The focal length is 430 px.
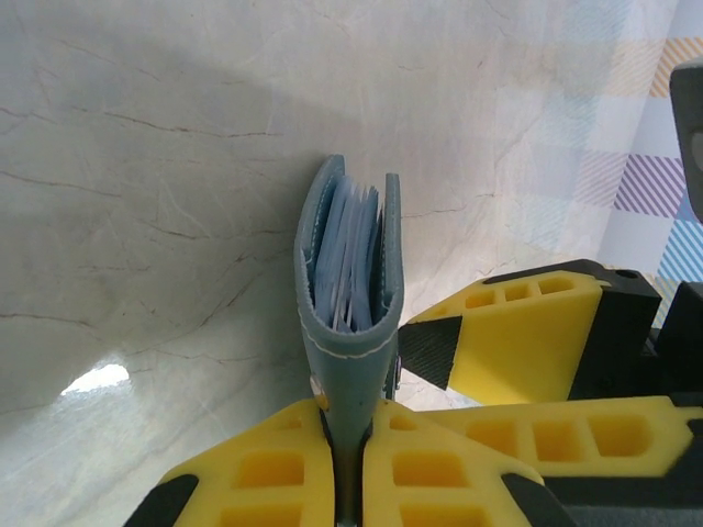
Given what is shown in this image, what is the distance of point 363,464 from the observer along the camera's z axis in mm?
67

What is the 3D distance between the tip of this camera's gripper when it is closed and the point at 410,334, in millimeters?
55

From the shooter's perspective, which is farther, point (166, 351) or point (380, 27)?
point (380, 27)

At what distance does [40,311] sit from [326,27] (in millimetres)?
97

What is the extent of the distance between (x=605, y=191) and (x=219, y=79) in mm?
565

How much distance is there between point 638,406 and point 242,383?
99 mm

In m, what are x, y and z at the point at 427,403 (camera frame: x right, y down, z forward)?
(0.048, 0.081, 0.252)

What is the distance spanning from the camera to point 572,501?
0.233 feet

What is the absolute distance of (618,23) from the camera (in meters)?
0.36

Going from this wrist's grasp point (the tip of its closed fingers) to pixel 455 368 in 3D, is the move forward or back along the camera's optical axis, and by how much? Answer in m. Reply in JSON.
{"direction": "forward", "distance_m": 0.051}

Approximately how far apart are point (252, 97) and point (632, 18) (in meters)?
0.45

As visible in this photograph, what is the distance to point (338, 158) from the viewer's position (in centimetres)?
13.1

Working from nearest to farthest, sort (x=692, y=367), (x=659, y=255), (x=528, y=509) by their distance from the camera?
(x=528, y=509) → (x=692, y=367) → (x=659, y=255)

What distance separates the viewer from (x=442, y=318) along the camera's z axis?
138 mm

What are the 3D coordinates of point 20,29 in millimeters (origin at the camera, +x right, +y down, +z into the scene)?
(-51, -37, 67)

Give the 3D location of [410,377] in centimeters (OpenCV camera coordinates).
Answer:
(3.3, 5.8, 22.1)

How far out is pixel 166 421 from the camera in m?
0.11

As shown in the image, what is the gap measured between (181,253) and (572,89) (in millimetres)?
317

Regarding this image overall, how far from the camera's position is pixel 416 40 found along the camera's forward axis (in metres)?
0.15

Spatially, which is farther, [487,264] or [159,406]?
[487,264]

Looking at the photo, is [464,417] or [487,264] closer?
[464,417]

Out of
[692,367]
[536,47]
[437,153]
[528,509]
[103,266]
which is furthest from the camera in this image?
[536,47]

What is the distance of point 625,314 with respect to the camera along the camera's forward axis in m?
0.13

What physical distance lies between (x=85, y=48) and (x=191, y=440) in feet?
0.32

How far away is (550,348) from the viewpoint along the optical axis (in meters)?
0.14

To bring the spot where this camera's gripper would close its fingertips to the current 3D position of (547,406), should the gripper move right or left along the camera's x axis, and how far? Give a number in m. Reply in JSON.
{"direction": "right", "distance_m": 0.042}

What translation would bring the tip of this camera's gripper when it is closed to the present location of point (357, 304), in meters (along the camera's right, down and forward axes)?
(0.002, -0.026, 0.007)
